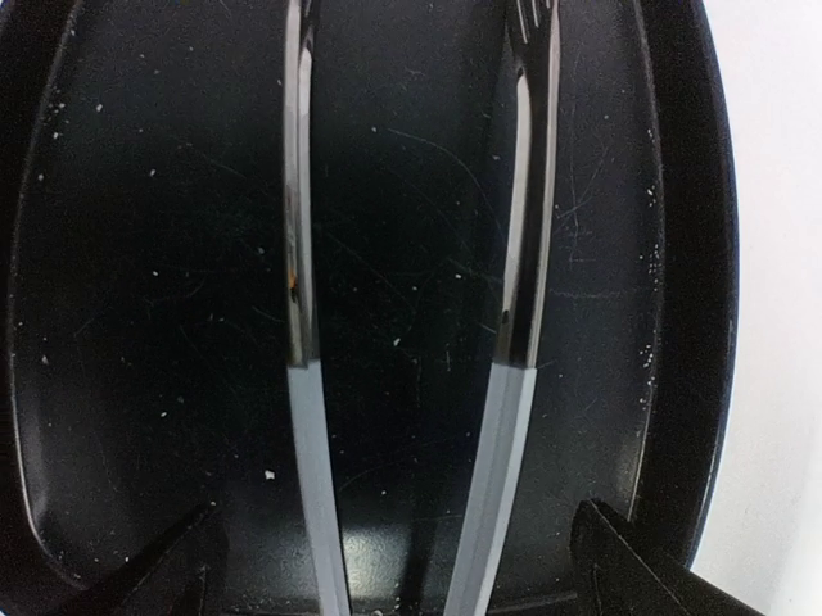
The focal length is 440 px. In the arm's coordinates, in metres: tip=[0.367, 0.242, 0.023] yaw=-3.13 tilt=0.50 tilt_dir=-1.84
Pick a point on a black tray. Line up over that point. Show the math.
Black tray: pixel (144, 411)
Where the gripper would land: (386, 493)
Gap right in the image ≈ -0.069 m
Gap up in the image ≈ 0.026 m
Image right, in the arm's axes = (cos(yaw), sin(yaw)) = (cos(-3.13), sin(-3.13)) = (-1.000, -0.012)
Image up, in the arm's axes = (-sin(yaw), cos(yaw)) = (0.012, -1.000)
Move = gap right × image right + gap up × image up = -0.069 × (-1.000, -0.012) + 0.026 × (0.012, -1.000) = (0.069, -0.025) m
New position = tip + move = (0.367, 0.242) + (0.069, -0.025) = (0.436, 0.217) m
Distance to move = √(0.069² + (-0.025)²) = 0.073 m
Lined up to begin with (within 0.02 m)? 0.073 ≥ 0.02, so no
